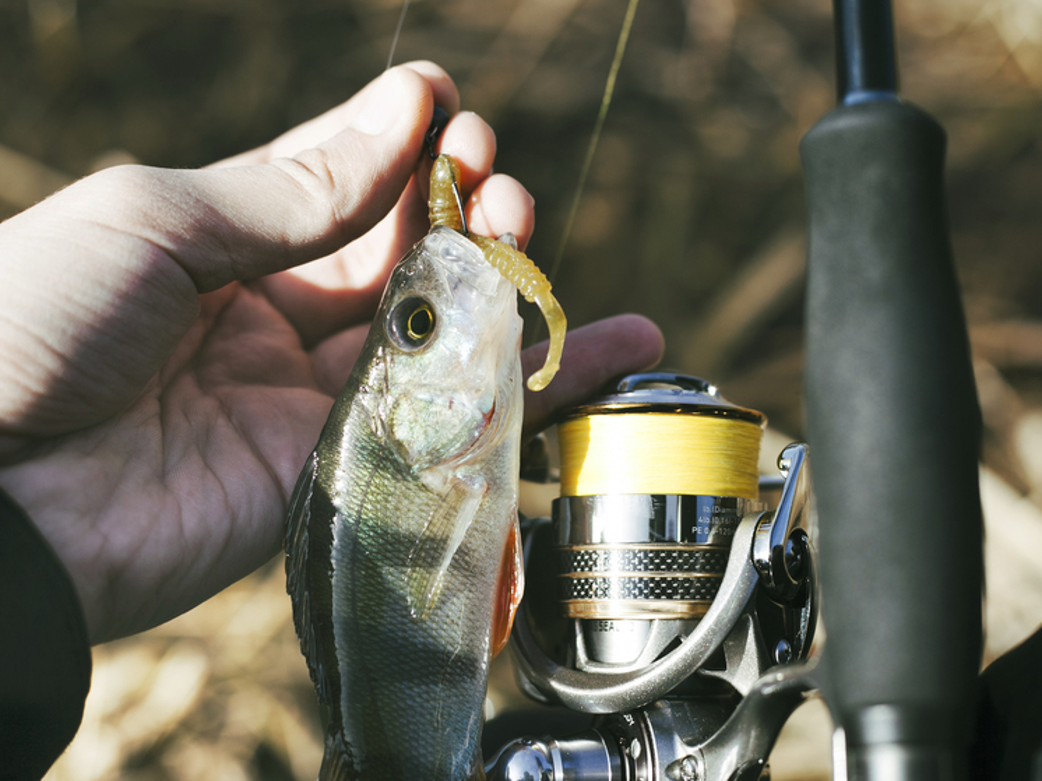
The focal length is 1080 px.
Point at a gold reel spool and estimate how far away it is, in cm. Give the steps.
Position in the image: (652, 496)
Edges: (608, 616), (694, 379)
Size in pixels = sqrt((694 - 608)^2 + (616 - 379)^2) = 252 px
True size: about 5.1 cm
Distance = focal length * true size / size in pixels = 1080 * 5.1 / 252 = 21.9 cm
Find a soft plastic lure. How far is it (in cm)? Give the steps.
Position in the image: (502, 261)
Edges: (435, 161), (560, 356)
Size in pixels = sqrt((560 - 435)^2 + (356 - 161)^2) = 232 px
True size: about 4.7 cm
Distance = focal length * true size / size in pixels = 1080 * 4.7 / 232 = 21.9 cm
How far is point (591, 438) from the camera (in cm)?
22.2
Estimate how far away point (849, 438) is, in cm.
15.2
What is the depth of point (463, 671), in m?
0.218
